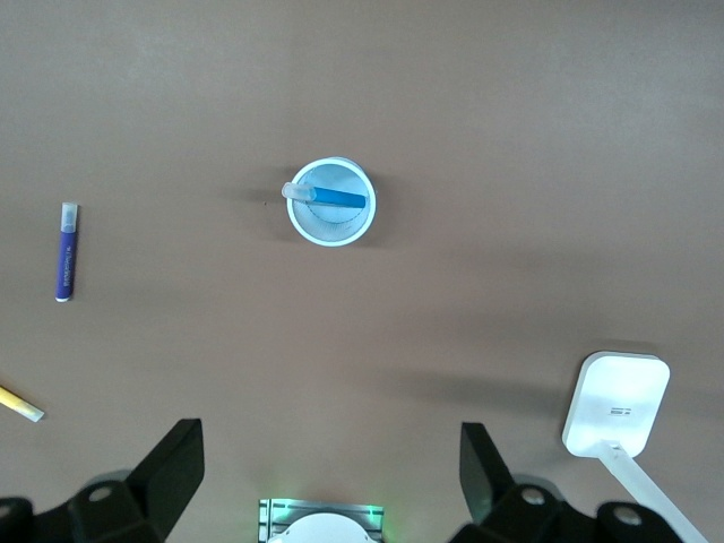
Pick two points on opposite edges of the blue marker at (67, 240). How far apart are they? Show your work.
Physical size ≈ 13.1 cm
Edge pixels: (63, 301), (71, 202)
Apparent size = sqrt((71 - 63)^2 + (301 - 202)^2) = 99 px
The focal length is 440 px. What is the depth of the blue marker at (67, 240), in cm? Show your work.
Depth = focal length * physical size / apparent size = 440 * 13.1 / 99 = 58.2 cm
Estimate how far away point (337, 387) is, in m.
0.62
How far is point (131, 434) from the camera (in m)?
0.64
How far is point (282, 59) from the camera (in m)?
0.49
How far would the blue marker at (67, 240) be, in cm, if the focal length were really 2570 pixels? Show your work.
Depth = focal length * physical size / apparent size = 2570 * 13.1 / 99 = 340.1 cm
